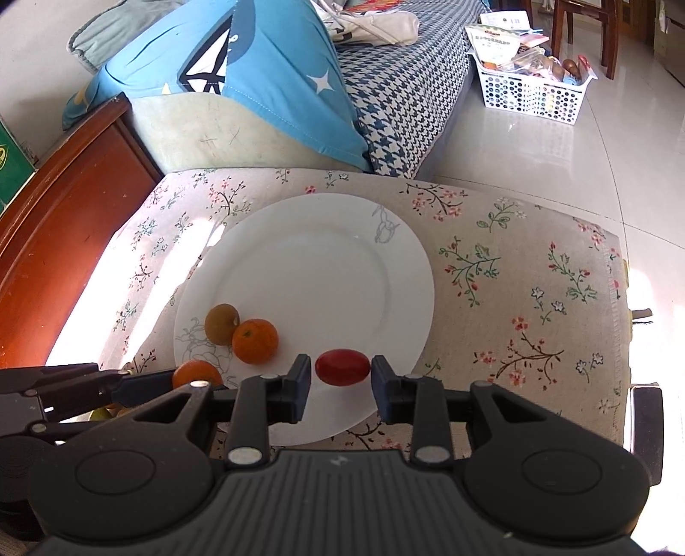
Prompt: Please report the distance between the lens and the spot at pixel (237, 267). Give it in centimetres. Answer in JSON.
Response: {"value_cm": 26.6}

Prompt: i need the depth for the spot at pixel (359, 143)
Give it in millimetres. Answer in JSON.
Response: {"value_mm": 309}

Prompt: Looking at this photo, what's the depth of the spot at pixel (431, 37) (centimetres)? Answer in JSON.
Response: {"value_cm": 52.8}

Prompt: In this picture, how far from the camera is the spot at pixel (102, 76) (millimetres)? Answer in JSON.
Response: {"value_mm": 287}

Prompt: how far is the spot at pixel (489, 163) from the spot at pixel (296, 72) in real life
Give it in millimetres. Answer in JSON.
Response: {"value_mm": 736}

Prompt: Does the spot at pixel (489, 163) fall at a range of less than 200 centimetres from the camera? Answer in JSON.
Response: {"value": true}

